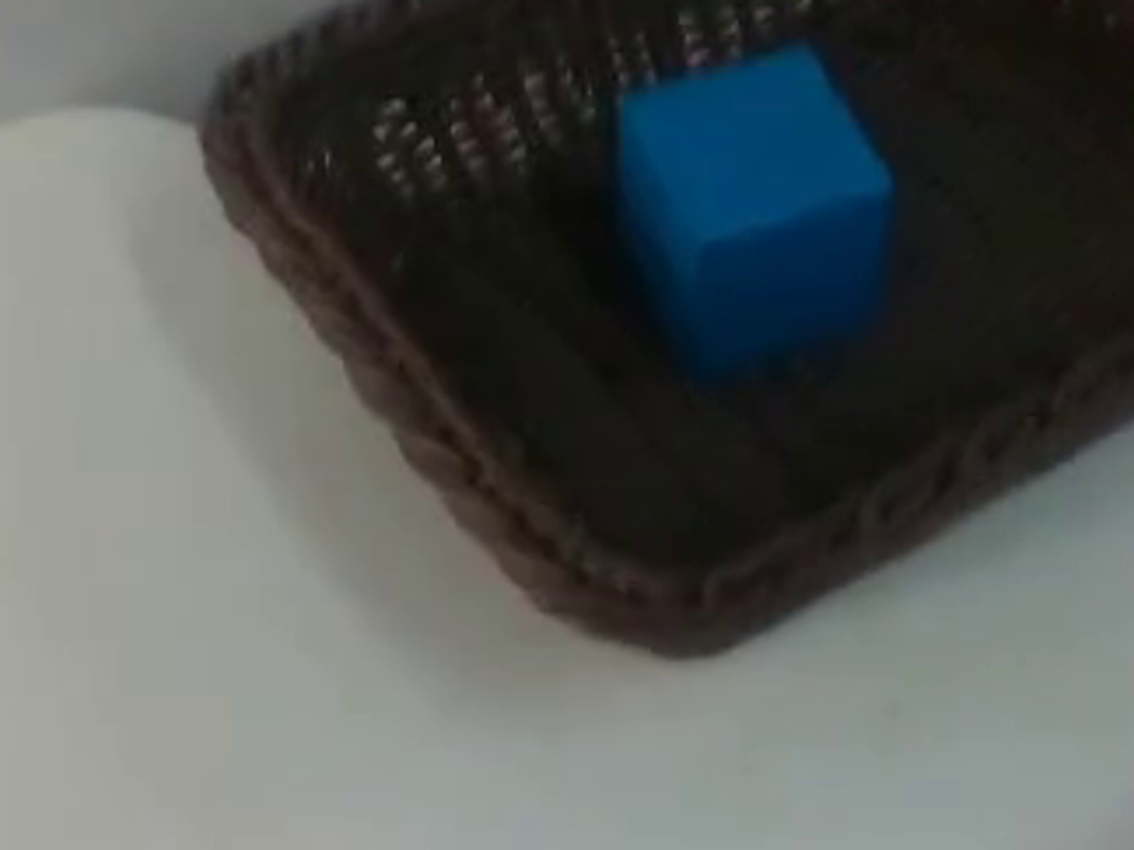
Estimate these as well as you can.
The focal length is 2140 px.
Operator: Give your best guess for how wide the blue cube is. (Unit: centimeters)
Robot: Around 6.7 centimeters across.
